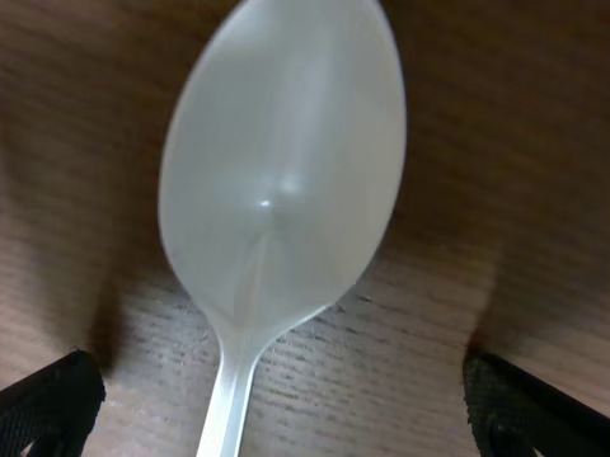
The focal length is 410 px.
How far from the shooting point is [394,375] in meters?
0.099

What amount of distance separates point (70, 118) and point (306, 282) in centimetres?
5.2

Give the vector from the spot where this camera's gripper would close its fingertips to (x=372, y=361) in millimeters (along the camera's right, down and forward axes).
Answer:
(23, -3, 2)

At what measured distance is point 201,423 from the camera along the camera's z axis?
0.338 ft

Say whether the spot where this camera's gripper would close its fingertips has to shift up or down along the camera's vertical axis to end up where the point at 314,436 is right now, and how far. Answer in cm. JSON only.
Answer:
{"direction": "down", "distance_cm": 2.0}

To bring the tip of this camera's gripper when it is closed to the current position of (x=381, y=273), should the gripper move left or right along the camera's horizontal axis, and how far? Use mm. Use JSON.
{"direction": "right", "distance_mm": 23}

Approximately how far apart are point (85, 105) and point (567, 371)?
11.9 centimetres

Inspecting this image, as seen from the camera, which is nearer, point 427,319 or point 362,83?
point 362,83

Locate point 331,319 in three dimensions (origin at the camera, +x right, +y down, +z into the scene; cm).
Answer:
(0.6, 2.0, 9.1)

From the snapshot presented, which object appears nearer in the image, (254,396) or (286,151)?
(286,151)

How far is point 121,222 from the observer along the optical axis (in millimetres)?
78

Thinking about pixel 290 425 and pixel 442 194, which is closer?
pixel 442 194

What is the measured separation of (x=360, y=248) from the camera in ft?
0.262

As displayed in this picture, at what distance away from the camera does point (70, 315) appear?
8.7 centimetres

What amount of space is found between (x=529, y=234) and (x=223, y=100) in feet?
0.210

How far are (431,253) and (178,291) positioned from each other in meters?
0.053

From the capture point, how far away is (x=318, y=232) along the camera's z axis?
0.255ft

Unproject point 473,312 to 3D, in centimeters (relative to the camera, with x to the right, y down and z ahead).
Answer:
(3.6, 1.8, 9.2)

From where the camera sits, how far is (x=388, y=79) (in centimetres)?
6.8

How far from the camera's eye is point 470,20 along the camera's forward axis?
2.65 inches

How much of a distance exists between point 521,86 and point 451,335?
0.053 m

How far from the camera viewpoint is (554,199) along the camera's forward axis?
81 millimetres

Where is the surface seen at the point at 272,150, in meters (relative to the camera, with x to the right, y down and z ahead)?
(-0.006, -0.013, 0.071)

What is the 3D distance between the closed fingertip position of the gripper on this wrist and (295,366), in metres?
0.005

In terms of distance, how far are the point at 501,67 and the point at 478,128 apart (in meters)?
0.010
